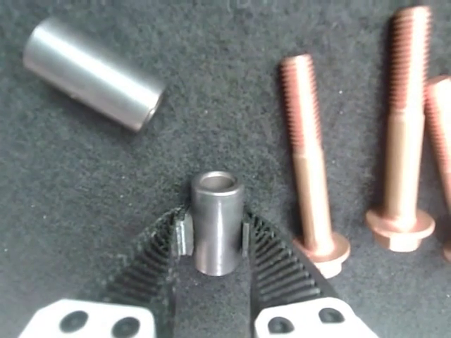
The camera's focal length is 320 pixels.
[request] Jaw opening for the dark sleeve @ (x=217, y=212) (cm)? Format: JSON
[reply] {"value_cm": 1.8}
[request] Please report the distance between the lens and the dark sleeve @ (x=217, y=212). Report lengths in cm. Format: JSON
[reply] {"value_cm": 11.1}
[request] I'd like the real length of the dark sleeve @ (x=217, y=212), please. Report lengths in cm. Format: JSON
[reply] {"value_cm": 4.0}
